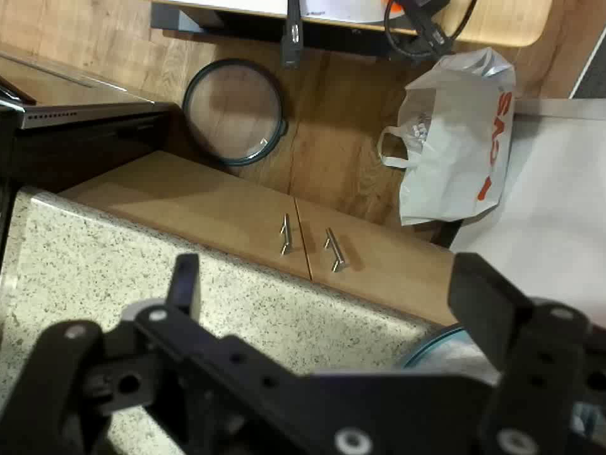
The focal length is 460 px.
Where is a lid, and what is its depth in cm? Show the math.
Location: (231, 100)
Edges: (216, 62), (254, 161)
Size in the image = √((254 − 216)² + (161 − 62)²) = 106 px
Actual size ≈ 30.3 cm
Distance = focal length × actual size ÷ size in the image = 460 × 30.3 ÷ 106 = 131.5 cm
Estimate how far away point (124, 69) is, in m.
1.375
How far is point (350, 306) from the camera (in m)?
0.580
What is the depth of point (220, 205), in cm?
93.4
